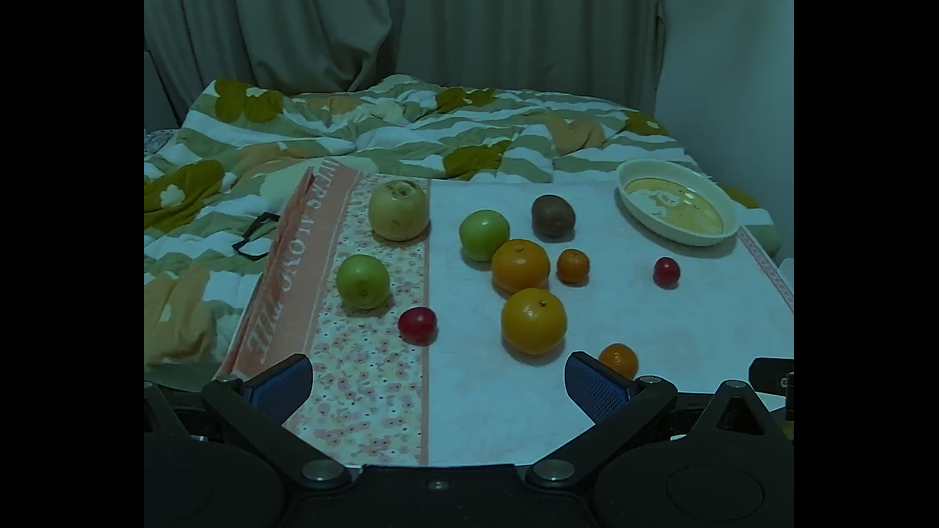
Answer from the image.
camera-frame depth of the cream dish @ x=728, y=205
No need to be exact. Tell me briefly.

I'd say 497 millimetres.

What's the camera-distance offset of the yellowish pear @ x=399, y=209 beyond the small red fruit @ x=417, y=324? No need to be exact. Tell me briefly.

Roughly 80 millimetres.

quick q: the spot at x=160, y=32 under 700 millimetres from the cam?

no

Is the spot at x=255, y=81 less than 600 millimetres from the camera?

no

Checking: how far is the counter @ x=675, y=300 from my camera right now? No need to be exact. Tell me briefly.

Somewhere near 392 millimetres.

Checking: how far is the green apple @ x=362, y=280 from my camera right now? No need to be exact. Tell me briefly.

Around 346 millimetres.

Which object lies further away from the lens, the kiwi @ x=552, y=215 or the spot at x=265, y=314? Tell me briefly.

That would be the kiwi @ x=552, y=215.

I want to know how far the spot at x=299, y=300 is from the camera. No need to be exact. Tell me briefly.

Looks like 377 millimetres.

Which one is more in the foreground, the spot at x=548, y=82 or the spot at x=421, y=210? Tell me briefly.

Closer: the spot at x=421, y=210

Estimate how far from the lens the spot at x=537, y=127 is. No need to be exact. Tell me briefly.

Depth: 1016 millimetres.

